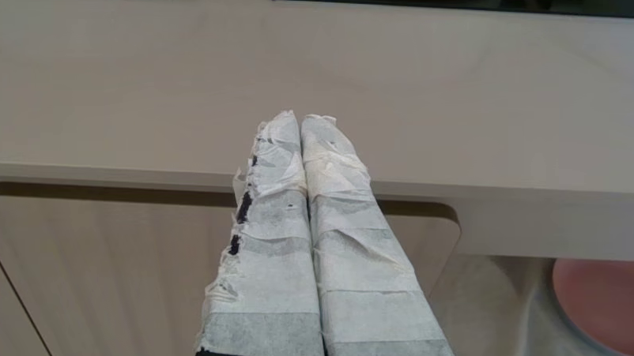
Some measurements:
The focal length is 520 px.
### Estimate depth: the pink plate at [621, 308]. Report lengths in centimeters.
85.2 centimeters

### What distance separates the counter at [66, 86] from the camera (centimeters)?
39.3 centimeters

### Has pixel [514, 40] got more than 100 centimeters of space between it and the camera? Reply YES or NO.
NO

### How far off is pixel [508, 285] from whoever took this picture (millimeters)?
842 millimeters

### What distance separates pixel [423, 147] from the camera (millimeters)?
398 millimeters

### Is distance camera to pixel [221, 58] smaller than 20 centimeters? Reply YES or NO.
NO

